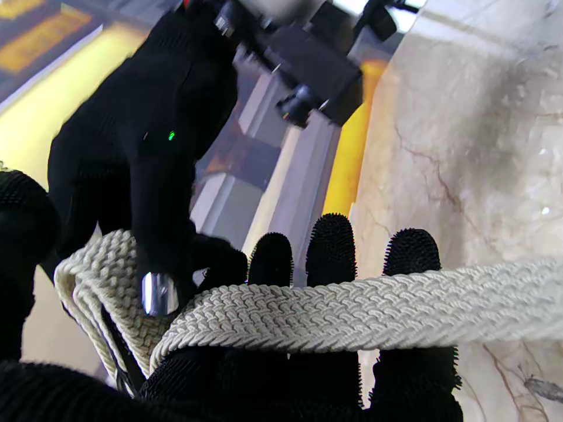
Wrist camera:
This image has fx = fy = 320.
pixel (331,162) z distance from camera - 0.67 m
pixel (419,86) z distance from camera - 0.54 m
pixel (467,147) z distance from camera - 0.35 m
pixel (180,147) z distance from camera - 0.12 m
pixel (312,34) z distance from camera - 0.13 m
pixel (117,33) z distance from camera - 0.67 m
